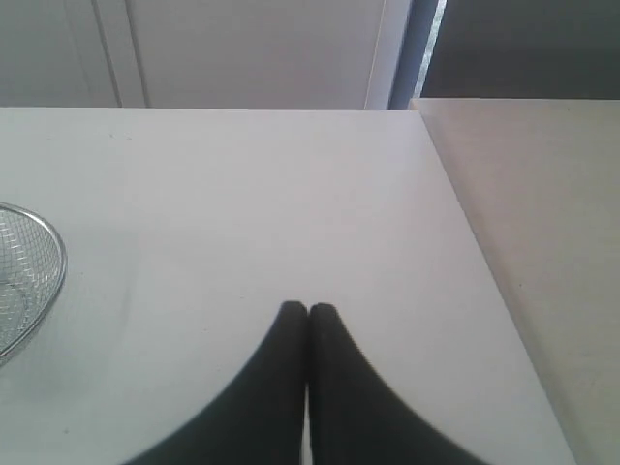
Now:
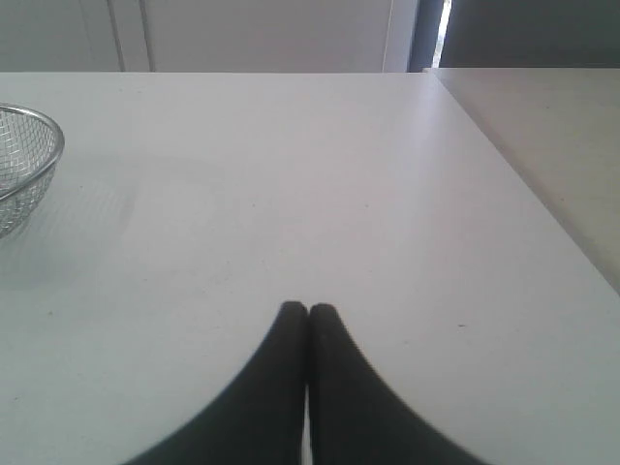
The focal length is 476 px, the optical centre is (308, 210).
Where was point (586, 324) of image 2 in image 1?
[522, 449]
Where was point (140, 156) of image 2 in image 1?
[136, 236]
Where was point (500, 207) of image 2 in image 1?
[464, 308]
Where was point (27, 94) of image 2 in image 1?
[17, 145]
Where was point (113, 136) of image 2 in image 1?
[108, 207]
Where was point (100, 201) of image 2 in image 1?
[101, 298]
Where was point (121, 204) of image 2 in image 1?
[121, 303]
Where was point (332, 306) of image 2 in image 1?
on the gripper
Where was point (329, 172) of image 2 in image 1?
[313, 259]
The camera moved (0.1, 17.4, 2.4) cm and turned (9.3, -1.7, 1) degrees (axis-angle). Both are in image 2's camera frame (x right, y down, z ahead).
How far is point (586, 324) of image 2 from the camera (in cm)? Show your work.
Match in image 1: (522, 449)
Lens distortion: small
With the camera's turn undone = (522, 449) rotated by (-9.3, 1.7, -1) degrees = (568, 556)
Parallax in y = 556 - 324 = 232 px
Pixels from centre = 556 - 210 = 346 px
Depth = (focal length × move down - pixels from centre × move ahead) / parallax = (476 × 17.4 - 346 × 2.4) / 232 = (8282.4 - 830.4) / 232 = 7452 / 232 = 32.1 cm
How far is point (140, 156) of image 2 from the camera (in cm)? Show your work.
Match in image 1: (136, 236)
Lens distortion: small
With the camera's turn undone = (136, 236) rotated by (-9.3, 1.7, -1) degrees = (149, 317)
Parallax in y = 317 - 156 = 161 px
Pixels from centre = 317 - 210 = 107 px
Depth = (focal length × move down - pixels from centre × move ahead) / parallax = (476 × 17.4 - 107 × 2.4) / 161 = (8282.4 - 256.8) / 161 = 8025.6 / 161 = 49.8 cm
